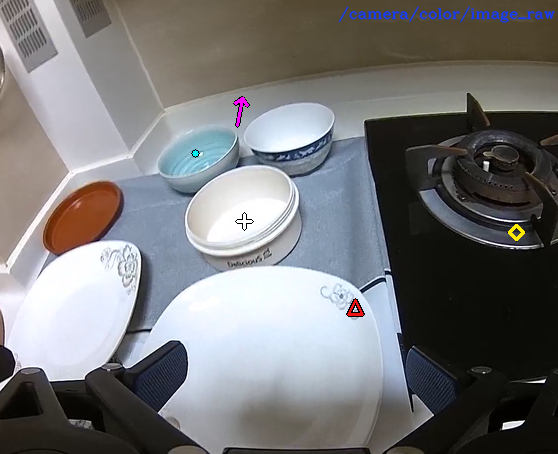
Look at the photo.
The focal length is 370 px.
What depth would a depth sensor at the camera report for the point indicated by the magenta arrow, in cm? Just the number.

62.3

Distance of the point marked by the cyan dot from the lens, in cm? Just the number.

53.3

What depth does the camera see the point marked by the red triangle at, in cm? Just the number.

28.3

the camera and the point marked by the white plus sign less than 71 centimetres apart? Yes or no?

Yes

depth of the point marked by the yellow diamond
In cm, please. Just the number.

30.7

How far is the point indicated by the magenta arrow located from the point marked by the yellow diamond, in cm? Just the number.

49.1

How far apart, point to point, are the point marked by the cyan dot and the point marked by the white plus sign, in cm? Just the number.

16.5

